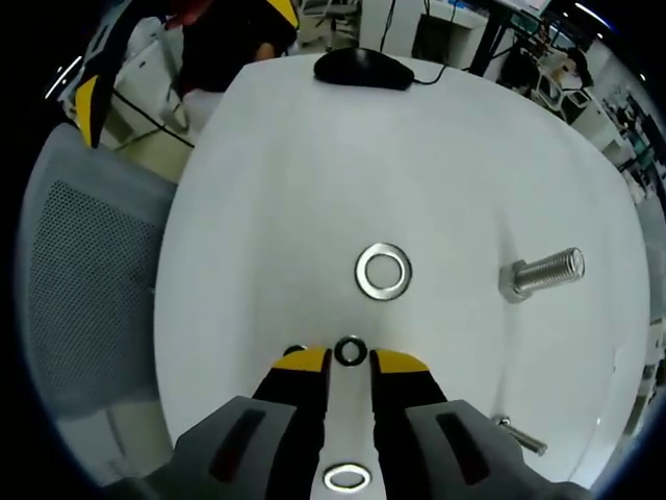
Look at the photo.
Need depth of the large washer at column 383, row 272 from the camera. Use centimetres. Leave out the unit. 13.2
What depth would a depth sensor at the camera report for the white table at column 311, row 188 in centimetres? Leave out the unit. 14.8
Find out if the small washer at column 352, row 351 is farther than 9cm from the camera yes
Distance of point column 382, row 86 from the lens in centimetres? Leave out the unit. 18.1
